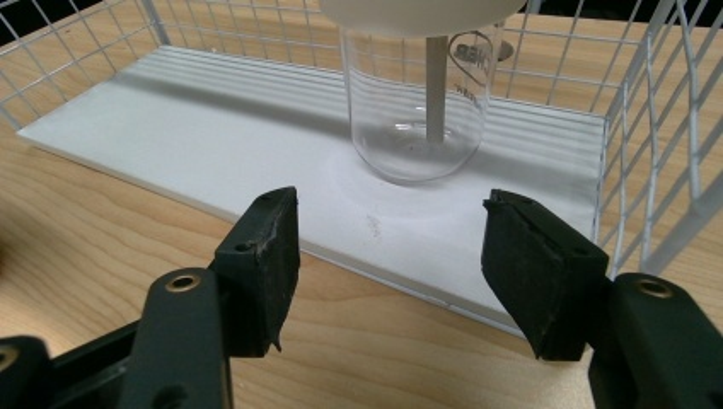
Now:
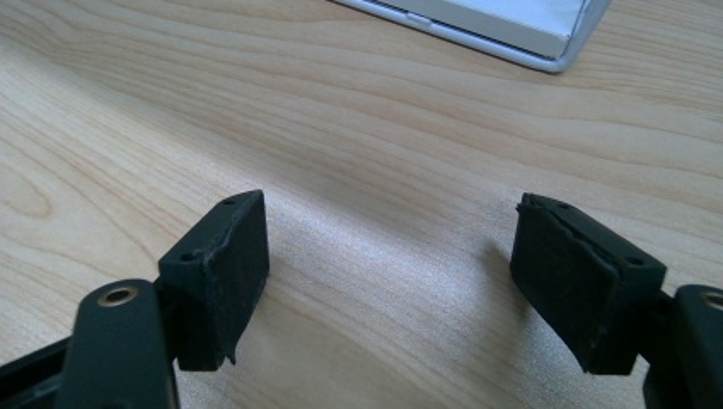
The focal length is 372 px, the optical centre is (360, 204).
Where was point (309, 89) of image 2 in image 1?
[345, 386]
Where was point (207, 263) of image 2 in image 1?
on the gripper
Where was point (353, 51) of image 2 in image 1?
[382, 336]
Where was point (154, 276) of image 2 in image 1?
on the gripper
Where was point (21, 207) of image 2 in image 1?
out of view
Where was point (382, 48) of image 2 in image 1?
[408, 329]
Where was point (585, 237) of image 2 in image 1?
on the gripper
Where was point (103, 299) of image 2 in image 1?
on the gripper
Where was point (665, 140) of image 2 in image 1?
out of view
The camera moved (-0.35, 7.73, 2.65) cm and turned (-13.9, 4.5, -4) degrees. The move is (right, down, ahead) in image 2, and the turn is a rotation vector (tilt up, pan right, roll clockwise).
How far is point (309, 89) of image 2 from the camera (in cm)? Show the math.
In image 1: (345, 386)
Lens distortion: small
With the camera's turn undone = (345, 386) rotated by (13.9, -4.5, 4) degrees = (309, 283)
Parallax in y = 283 − 89 = 194 px
Pixels from centre = 283 − 204 = 79 px
Depth = (focal length × move down − pixels from centre × move ahead) ÷ parallax = (372 × 7.73 − 79 × 2.65) ÷ 194 = (2875.56 − 209.35) ÷ 194 = 2666.21 ÷ 194 = 13.7 cm
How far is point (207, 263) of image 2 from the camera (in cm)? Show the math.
In image 1: it moves with the camera, so can't triangulate
Depth by eye ≈ 6.1 cm
